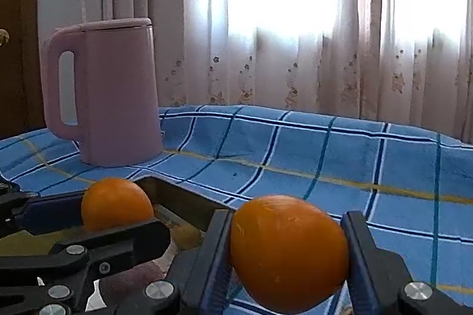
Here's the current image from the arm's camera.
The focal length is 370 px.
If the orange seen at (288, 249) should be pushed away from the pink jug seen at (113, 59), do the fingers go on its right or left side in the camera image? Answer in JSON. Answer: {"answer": "left"}
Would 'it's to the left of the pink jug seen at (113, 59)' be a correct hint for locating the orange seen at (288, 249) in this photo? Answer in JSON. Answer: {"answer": "no"}
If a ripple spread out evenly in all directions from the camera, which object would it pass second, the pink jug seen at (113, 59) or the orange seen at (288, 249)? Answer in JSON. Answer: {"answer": "the pink jug"}
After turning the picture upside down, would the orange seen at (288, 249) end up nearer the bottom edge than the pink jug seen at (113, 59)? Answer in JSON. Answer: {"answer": "no"}
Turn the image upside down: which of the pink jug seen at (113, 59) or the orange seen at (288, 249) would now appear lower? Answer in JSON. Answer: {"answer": "the pink jug"}
